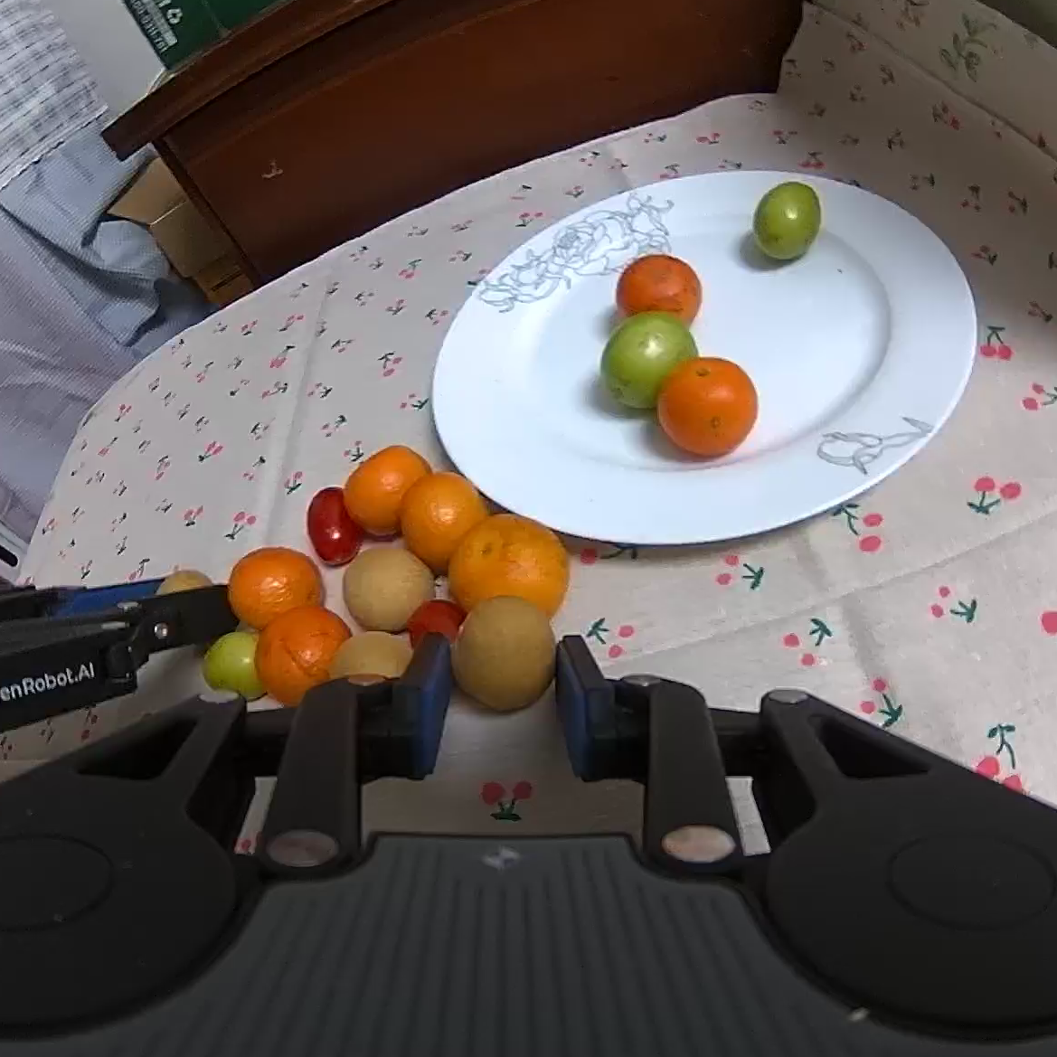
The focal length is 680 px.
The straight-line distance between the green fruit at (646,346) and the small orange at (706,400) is three centimetres.
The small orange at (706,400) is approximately three centimetres in width.
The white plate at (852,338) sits twenty-one centimetres from the camera.
